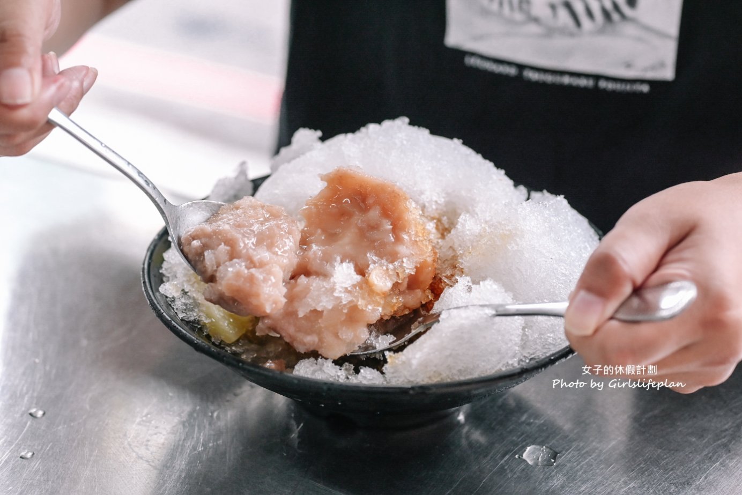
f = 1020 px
- Before I go further, how long is the dessert in bowl seen at x=377, y=274?
- 20.6 cm.
- Could you figure out which of the metal spoon seen at x=628, y=310 and the yellow fruit piece is farther away?
- The yellow fruit piece.
- Is the pile of shaved ice or is the black ceramic bowl seen at x=328, y=390 the farther one from the camera?
- The pile of shaved ice.
